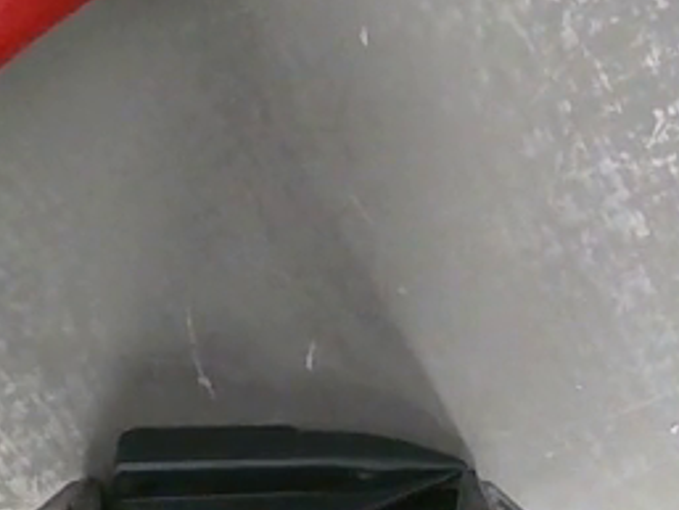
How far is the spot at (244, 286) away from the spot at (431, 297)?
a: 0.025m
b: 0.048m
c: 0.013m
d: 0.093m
a
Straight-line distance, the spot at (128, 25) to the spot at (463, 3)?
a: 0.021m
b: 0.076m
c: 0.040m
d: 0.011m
c
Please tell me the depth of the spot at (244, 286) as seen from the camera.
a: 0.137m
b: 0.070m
a
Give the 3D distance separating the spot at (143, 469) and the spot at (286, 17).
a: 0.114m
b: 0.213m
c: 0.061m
c
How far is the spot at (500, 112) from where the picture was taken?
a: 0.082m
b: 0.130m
b
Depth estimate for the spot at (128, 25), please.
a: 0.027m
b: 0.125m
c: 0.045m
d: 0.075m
b
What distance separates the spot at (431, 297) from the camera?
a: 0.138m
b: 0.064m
a
